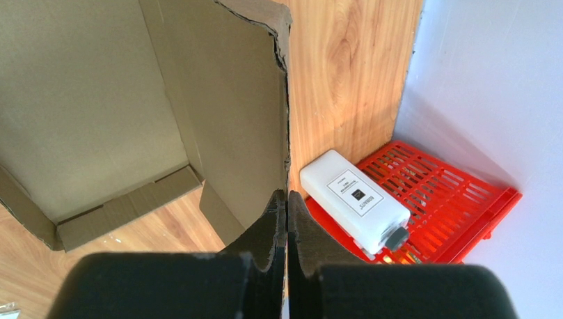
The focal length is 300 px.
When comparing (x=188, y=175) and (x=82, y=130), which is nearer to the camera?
(x=82, y=130)

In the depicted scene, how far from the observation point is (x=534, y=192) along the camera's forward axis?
461mm

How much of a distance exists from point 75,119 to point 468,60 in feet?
1.632

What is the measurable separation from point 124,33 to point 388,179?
469mm

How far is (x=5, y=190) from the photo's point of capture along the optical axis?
222 millimetres

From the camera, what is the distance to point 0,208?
0.242m

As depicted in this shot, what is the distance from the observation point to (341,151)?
1.734 feet

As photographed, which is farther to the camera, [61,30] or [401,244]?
[401,244]

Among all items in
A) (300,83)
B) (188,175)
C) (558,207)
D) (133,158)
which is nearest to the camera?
(133,158)

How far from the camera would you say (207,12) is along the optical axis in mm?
144

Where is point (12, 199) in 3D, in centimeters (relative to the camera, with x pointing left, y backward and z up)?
(20.0, -22.7, -3.0)

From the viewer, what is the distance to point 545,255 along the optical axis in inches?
19.81

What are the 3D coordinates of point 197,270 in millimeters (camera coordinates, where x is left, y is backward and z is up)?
(9, -32, -12)

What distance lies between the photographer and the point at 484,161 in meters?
0.508

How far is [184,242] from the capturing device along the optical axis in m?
0.409

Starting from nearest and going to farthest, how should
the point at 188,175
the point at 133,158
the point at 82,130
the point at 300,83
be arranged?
the point at 82,130 → the point at 133,158 → the point at 188,175 → the point at 300,83

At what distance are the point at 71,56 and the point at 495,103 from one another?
0.520 metres

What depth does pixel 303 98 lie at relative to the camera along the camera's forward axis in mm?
386

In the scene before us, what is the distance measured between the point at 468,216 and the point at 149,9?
1.664ft

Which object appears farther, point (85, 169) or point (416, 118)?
point (416, 118)

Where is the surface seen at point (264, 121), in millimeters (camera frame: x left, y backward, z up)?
(8, -143, 18)

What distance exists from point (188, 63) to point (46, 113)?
11.6 centimetres

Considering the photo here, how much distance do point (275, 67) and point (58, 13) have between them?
0.547 feet
